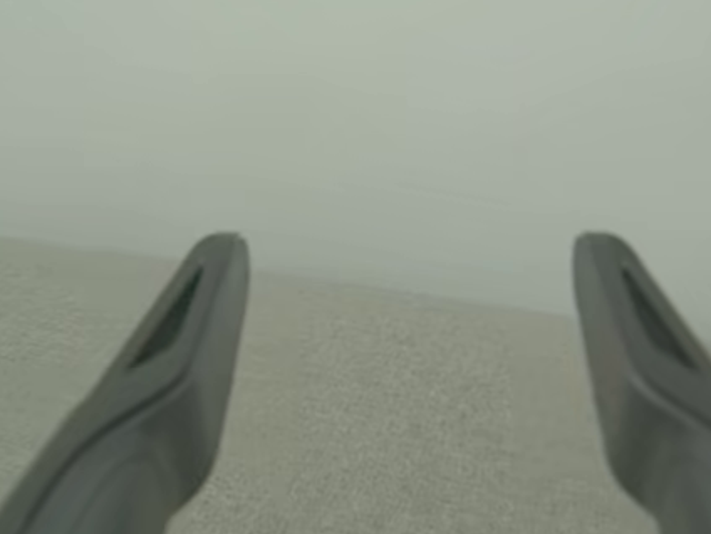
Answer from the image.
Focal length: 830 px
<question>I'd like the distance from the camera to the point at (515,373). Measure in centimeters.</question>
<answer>40.1cm.</answer>
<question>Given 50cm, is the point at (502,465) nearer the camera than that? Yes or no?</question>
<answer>Yes.</answer>
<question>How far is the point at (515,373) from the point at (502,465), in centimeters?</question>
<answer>7.3cm.</answer>
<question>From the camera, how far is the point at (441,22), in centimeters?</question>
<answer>60.4cm.</answer>
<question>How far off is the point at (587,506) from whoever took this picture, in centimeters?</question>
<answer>31.3cm.</answer>
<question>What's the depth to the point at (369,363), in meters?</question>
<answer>0.414m.</answer>
